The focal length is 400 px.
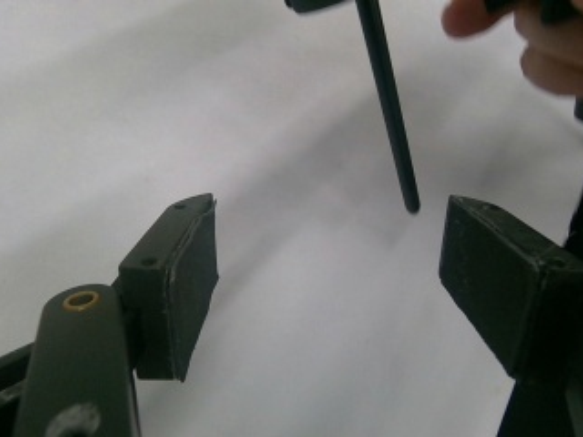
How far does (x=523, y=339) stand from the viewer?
73mm

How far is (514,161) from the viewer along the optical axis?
239 mm

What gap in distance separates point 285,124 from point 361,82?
0.196 feet

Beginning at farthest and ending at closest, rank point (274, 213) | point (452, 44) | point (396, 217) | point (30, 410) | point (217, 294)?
1. point (452, 44)
2. point (396, 217)
3. point (274, 213)
4. point (217, 294)
5. point (30, 410)

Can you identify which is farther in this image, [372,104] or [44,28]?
[372,104]

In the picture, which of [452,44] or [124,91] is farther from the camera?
[452,44]

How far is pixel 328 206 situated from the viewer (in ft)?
0.58

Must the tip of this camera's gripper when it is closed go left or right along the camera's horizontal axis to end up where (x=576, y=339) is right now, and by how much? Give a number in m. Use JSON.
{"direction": "right", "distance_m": 0.042}

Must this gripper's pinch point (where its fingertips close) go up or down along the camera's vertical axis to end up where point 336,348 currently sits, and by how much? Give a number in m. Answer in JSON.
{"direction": "down", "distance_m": 0.045}

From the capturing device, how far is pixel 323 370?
0.15 m

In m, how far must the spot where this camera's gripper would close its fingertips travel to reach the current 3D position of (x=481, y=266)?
0.04

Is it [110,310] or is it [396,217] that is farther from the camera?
[396,217]

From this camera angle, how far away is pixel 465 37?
15.9 cm

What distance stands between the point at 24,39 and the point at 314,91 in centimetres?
12.7

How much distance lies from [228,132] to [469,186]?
134 millimetres

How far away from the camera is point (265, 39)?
0.20 metres

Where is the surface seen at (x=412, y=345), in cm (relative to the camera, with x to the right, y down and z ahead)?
(5.2, 5.4, 16.8)

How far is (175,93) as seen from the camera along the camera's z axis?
0.17 m

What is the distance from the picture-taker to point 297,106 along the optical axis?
0.634ft

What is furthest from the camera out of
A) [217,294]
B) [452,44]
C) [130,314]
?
[452,44]

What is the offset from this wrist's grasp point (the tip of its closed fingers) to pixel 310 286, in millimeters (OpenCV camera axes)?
(-2, 21, 48)

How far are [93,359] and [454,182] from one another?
20.1 centimetres

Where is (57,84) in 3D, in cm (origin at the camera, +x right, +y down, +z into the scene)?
(-9.2, -5.2, 15.2)

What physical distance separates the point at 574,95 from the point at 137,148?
171mm

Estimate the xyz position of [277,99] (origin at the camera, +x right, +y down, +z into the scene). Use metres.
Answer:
(-0.007, -0.058, 0.190)

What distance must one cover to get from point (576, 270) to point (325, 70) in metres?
0.17

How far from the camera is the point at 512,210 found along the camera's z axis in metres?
0.22
